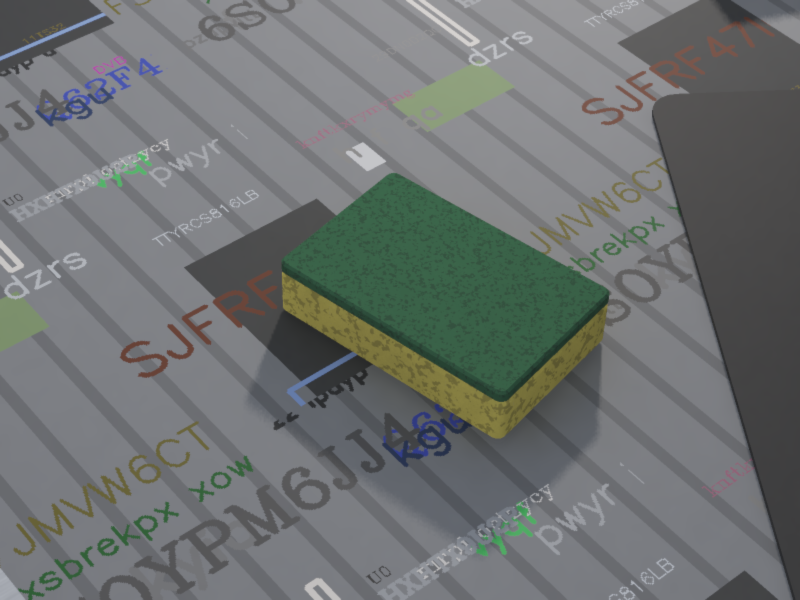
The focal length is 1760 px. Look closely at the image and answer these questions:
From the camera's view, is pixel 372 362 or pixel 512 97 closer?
pixel 372 362

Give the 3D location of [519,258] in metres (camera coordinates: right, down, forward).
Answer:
(0.047, -0.016, 0.697)

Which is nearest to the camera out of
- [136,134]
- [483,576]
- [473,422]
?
[483,576]

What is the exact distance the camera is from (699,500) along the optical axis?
649 millimetres

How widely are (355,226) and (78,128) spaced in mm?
158

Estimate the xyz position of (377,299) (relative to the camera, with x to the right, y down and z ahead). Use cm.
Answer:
(-0.9, 0.0, 67.9)

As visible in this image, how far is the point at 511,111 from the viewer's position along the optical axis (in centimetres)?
80.6

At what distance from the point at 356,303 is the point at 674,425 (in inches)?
5.15

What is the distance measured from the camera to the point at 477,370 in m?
0.654

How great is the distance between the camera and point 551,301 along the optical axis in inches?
26.80

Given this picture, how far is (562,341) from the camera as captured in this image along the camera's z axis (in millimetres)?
668

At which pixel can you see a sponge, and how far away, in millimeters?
(445, 302), 679 millimeters

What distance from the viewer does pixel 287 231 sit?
746mm

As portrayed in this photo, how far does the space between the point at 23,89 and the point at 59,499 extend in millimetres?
243

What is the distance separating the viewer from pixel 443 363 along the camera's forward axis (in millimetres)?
659

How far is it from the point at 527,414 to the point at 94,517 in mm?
168

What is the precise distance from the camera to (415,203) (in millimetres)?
719

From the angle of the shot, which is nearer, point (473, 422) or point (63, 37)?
point (473, 422)
